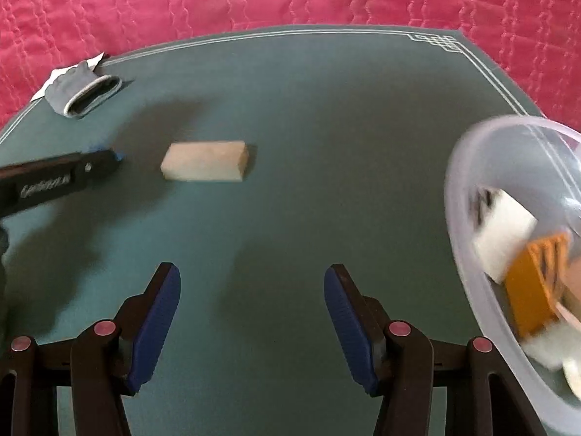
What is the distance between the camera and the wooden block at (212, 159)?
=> Close to 206 mm.
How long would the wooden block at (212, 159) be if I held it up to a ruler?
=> It's 62 mm long.
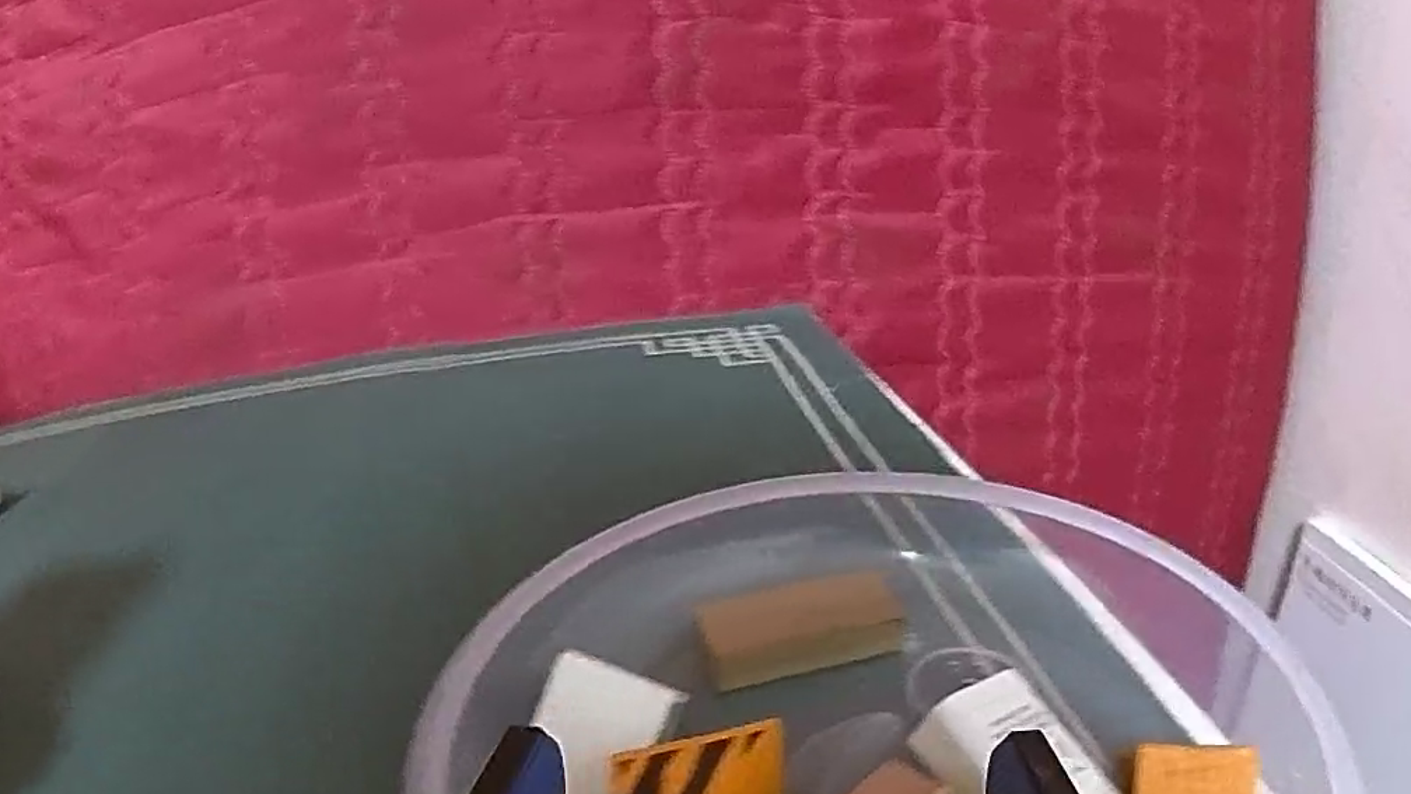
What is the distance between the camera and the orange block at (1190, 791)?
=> Close to 174 mm.
